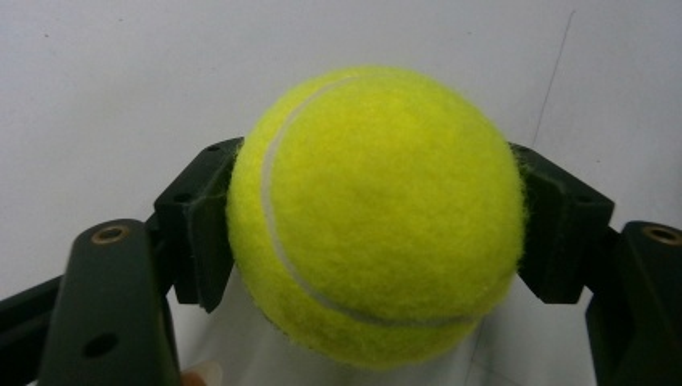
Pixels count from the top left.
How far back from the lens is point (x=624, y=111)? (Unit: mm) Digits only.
160

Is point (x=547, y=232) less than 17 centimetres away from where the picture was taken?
yep

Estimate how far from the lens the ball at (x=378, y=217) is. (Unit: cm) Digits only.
5.0

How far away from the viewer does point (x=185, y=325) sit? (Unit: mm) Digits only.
99

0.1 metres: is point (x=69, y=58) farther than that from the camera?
yep

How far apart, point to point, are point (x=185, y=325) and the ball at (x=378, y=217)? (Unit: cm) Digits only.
7.7

